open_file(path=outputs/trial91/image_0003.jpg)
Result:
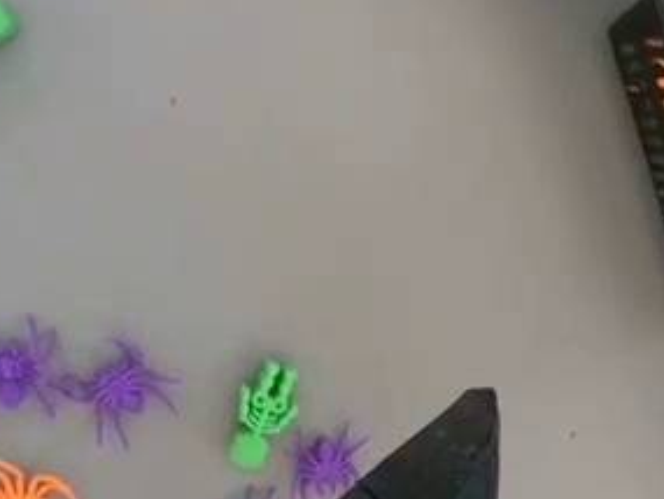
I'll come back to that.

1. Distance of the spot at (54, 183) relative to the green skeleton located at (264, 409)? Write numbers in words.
ninety-four millimetres
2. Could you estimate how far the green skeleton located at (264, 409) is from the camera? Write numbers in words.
two hundred fifty-eight millimetres
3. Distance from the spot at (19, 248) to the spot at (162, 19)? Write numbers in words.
eighty millimetres
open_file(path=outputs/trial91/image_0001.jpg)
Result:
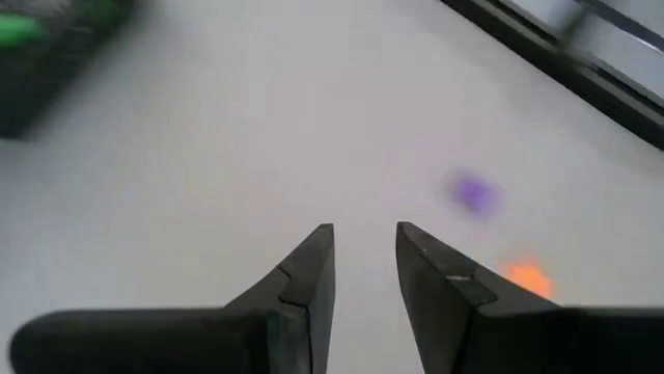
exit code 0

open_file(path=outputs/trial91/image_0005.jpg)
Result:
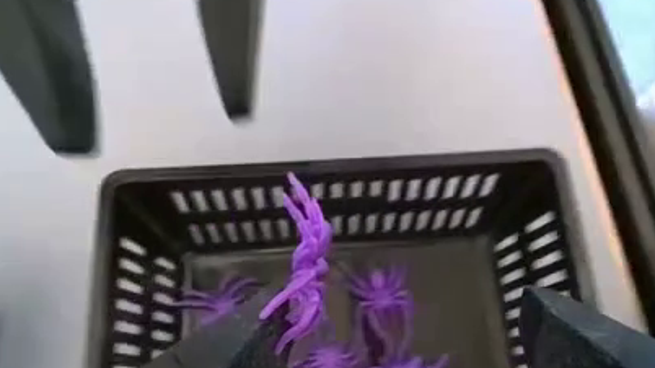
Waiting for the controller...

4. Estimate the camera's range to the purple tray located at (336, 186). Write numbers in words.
one hundred ninety-one millimetres
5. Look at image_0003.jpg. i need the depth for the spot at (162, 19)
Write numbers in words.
two hundred forty-eight millimetres
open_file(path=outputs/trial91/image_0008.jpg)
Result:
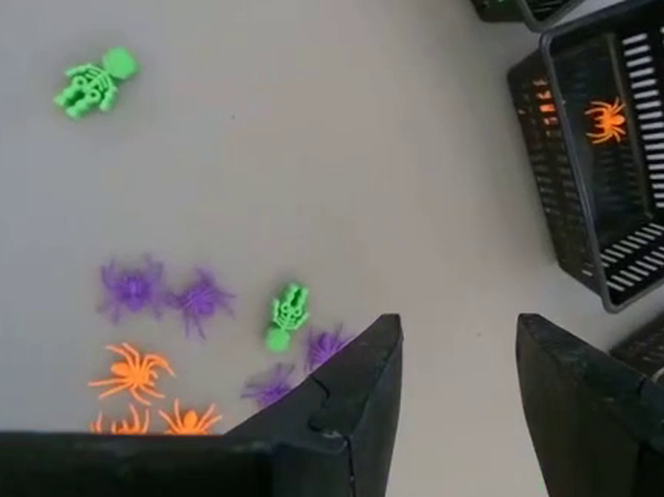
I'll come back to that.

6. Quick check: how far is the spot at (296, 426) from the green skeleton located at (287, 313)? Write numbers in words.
one hundred ninety-nine millimetres
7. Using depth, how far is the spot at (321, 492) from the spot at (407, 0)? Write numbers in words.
two hundred fifty-seven millimetres
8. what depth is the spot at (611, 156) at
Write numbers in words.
three hundred two millimetres
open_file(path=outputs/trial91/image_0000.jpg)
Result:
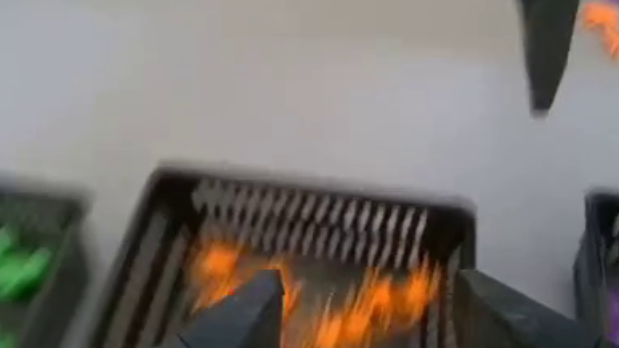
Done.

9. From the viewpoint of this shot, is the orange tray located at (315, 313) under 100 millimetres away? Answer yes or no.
no
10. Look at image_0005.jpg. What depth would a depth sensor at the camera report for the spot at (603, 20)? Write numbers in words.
two hundred eighty-three millimetres
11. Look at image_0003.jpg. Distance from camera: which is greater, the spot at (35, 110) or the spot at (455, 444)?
the spot at (35, 110)
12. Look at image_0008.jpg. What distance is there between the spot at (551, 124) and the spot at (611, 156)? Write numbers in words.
ninety millimetres
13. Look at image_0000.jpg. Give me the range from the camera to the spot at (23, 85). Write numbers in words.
three hundred sixty-one millimetres
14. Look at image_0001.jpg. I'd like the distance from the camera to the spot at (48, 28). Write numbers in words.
two hundred twenty-seven millimetres
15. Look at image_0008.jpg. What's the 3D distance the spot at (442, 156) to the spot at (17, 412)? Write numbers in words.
two hundred thirty-eight millimetres
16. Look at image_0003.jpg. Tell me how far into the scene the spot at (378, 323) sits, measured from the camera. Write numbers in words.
two hundred seventy millimetres
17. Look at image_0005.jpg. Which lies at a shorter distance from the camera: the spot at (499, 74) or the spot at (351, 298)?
the spot at (351, 298)
